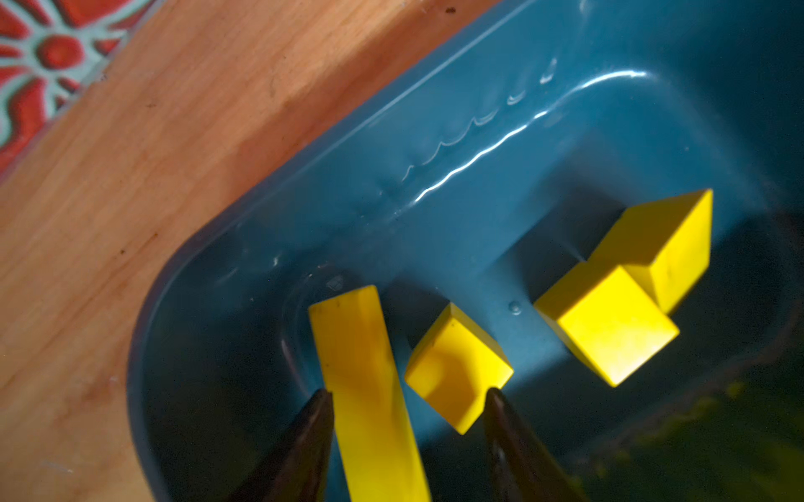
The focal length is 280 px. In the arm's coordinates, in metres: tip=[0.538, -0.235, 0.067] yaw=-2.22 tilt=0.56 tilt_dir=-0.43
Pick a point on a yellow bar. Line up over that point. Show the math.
Yellow bar: at (381, 457)
Where the gripper would land: (410, 386)
Gap right in the image ≈ -0.014 m
Gap up in the image ≈ -0.032 m
Image right, in the arm's axes = (cos(yaw), sin(yaw)) = (cos(-2.22), sin(-2.22)) = (-0.605, -0.797)
Image up, in the arm's axes = (-sin(yaw), cos(yaw)) = (0.797, -0.605)
Move = gap right * image right + gap up * image up = -0.014 * (-0.605, -0.797) + (-0.032) * (0.797, -0.605) = (-0.017, 0.031) m
Goal = tip + move = (0.538, -0.235) + (-0.017, 0.031) = (0.521, -0.204) m
Distance to move = sqrt((-0.017)^2 + 0.031^2) = 0.035 m
Already lined up (within 0.02 m)? 0.035 >= 0.02, so no
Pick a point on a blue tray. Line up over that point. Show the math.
Blue tray: at (584, 108)
Where the gripper would land: (410, 386)
Gap right in the image ≈ 0.078 m
Gap up in the image ≈ 0.109 m
Image right, in the arm's axes = (cos(yaw), sin(yaw)) = (cos(-2.22), sin(-2.22)) = (-0.605, -0.797)
Image up, in the arm's axes = (-sin(yaw), cos(yaw)) = (0.797, -0.605)
Move = gap right * image right + gap up * image up = 0.078 * (-0.605, -0.797) + 0.109 * (0.797, -0.605) = (0.040, -0.128) m
Goal = tip + move = (0.538, -0.235) + (0.040, -0.128) = (0.578, -0.363) m
Distance to move = sqrt(0.040^2 + (-0.128)^2) = 0.134 m
Already lined up (within 0.02 m)? 0.134 >= 0.02, so no
